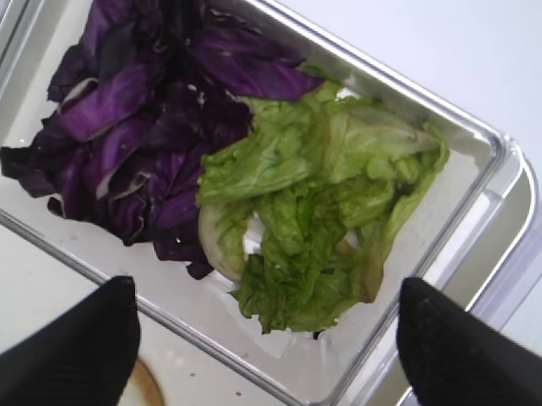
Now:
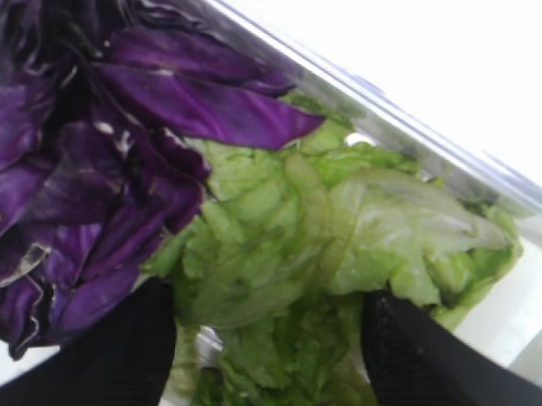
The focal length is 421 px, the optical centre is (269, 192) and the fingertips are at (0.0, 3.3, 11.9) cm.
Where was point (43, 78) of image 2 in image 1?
[162, 55]
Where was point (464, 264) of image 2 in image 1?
[415, 167]
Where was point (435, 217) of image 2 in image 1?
[392, 131]
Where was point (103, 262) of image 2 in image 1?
[184, 183]
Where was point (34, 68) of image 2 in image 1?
[158, 48]
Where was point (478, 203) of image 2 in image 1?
[417, 121]
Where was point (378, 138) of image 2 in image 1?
[358, 90]
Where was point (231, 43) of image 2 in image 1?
[265, 35]
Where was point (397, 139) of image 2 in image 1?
[370, 87]
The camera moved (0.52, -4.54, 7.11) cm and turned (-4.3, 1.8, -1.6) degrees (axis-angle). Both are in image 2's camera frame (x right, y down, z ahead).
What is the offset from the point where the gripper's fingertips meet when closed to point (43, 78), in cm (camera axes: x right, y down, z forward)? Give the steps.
Match in image 1: (162, 55)
Lens distortion: small
Without the rotation = (162, 55) rotated by (4.3, -1.8, 1.6) degrees = (149, 14)
Disparity in x = 149 - 43 = 106 px
Pixels from centre = 149 - 269 = -120 px
Depth = (focal length * move right - pixels from centre * move ahead) / disparity = (421 * 0.52 - (-120) * 7.11) / 106 = (218.92 - (-853.2)) / 106 = 1072.12 / 106 = 10.1 cm
Right of the camera = (x - centre x) * depth / focal length = (43 - 269) * 10.1 / 421 = -5.4 cm
Down from the camera = (y - centre y) * depth / focal length = (78 - 192) * 10.1 / 421 = -2.7 cm
Offset = (right, down, depth) - fingertips = (-5.4, -2.7, 10.1) - (0.0, 3.3, 11.9) = (-5.4, -6.0, -1.8) cm
Would closing now pinch that exact spot? no
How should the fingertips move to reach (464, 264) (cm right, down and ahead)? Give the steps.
Match in image 1: (415, 167)
Lens distortion: small
Without the rotation = (415, 167) rotated by (4.3, -1.8, 1.6) degrees = (402, 139)
Disparity in y = 139 - 264 = -125 px
Pixels from centre = 139 - 192 = -53 px
Depth = (focal length * move down - pixels from centre * move ahead) / disparity = (421 * (-4.54) - (-53) * 7.11) / (-125) = (-1911.34 - (-376.83)) / (-125) = -1534.51 / (-125) = 12.3 cm
Right of the camera = (x - centre x) * depth / focal length = (464 - 269) * 12.3 / 421 = 5.7 cm
Down from the camera = (y - centre y) * depth / focal length = (264 - 192) * 12.3 / 421 = 2.1 cm
Offset = (right, down, depth) - fingertips = (5.7, 2.1, 12.3) - (0.0, 3.3, 11.9) = (5.7, -1.2, 0.4) cm
Would closing now pinch that exact spot? no
